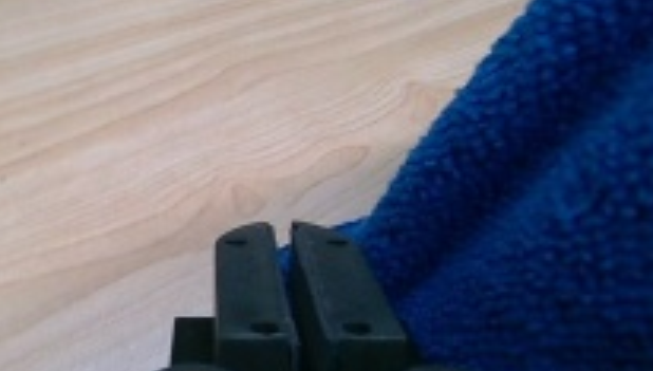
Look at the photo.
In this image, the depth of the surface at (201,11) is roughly 31.0cm.
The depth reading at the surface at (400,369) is 7.7cm.
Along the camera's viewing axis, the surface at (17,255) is 19.7cm out.
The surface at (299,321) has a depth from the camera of 9.3cm.
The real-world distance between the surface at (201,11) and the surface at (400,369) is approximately 26.1cm.
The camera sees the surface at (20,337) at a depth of 17.9cm.
